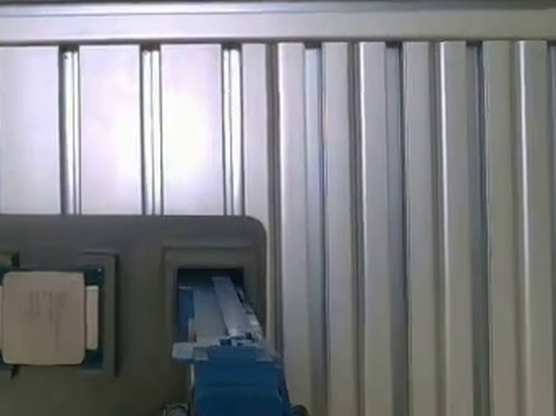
- true distance pixel x=312, y=331 to the small square silver chip at pixel x=41, y=318: 5.0 in
- distance pixel x=508, y=256 to pixel x=85, y=0: 9.5 in
- pixel x=85, y=0 observed depth: 11.7 in
